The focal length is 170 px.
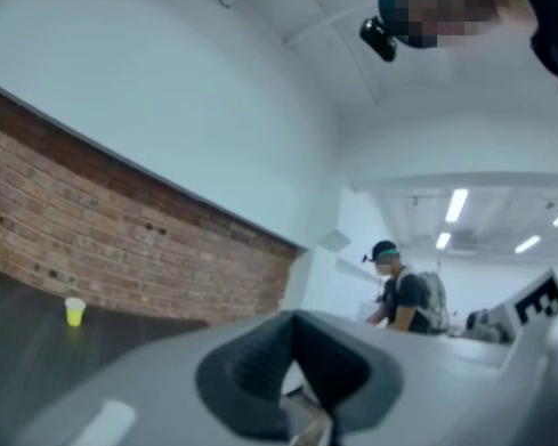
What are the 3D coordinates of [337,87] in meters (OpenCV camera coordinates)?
(0.590, -1.439, 1.486)

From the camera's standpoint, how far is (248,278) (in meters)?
1.132

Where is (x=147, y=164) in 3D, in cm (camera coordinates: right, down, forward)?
(-54.0, -23.8, 60.3)

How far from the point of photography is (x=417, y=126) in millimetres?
1179

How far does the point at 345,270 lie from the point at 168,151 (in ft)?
7.815

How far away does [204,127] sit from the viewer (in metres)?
0.765

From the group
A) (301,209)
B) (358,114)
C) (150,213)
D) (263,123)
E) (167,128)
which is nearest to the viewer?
(167,128)

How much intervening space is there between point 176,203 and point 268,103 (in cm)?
87.8

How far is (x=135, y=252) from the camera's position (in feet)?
2.201

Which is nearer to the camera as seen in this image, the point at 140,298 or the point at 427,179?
the point at 140,298

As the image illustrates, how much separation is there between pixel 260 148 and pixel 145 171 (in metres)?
0.646

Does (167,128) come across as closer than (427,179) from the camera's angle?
Yes

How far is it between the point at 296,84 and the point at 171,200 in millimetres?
1342

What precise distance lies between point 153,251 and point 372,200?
3.098m

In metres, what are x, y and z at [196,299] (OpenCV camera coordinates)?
(-0.463, 0.424, 0.875)

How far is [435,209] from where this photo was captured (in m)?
2.829

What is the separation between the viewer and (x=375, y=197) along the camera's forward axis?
293.7 cm

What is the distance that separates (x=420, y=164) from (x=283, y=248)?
1.307 meters

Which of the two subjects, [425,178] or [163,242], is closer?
[163,242]

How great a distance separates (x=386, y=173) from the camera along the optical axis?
1.269 meters

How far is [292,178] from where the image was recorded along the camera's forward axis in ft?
4.057

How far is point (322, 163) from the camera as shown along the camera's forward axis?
152.7 centimetres

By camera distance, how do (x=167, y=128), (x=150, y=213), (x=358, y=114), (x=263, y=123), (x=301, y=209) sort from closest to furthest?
(x=167, y=128) < (x=150, y=213) < (x=263, y=123) < (x=301, y=209) < (x=358, y=114)
